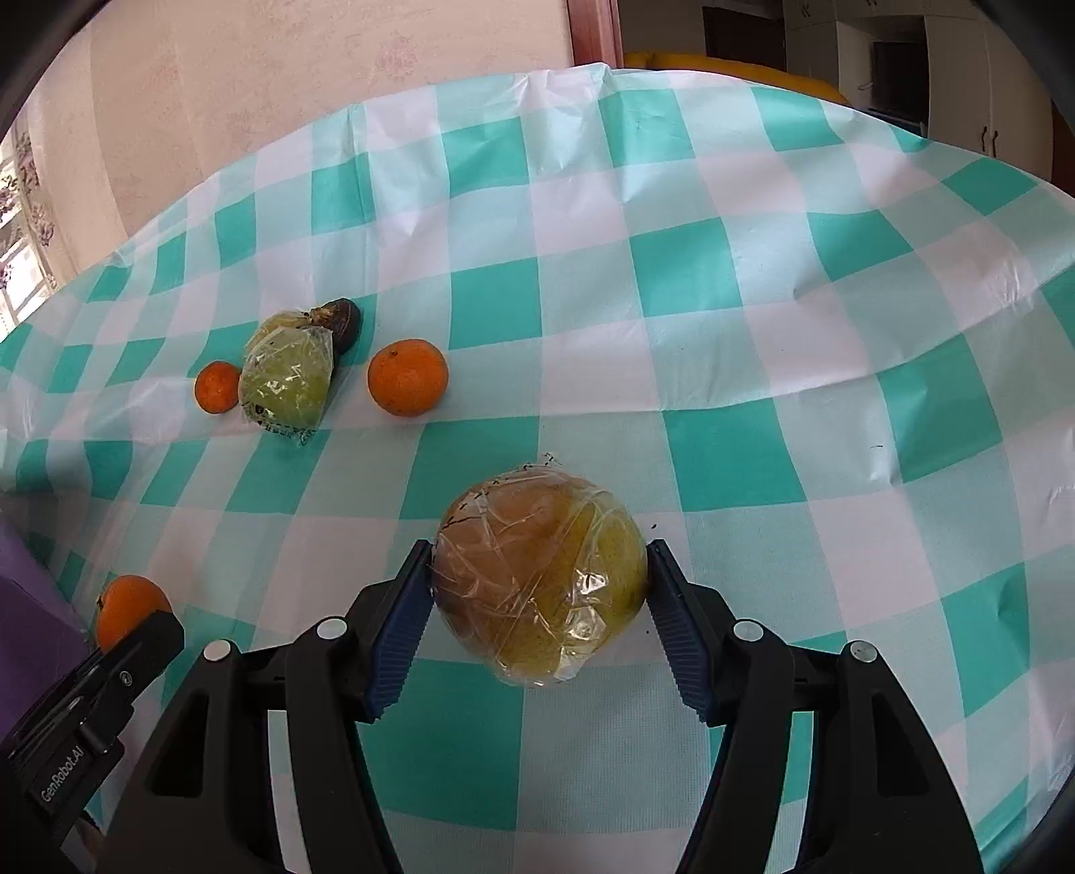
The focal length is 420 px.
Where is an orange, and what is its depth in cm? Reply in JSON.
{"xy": [408, 371], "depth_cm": 18.8}
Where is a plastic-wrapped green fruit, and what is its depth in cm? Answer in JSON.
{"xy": [285, 377], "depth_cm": 18.2}
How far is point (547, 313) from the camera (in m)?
0.23
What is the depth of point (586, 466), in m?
0.17
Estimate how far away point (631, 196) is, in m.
0.22
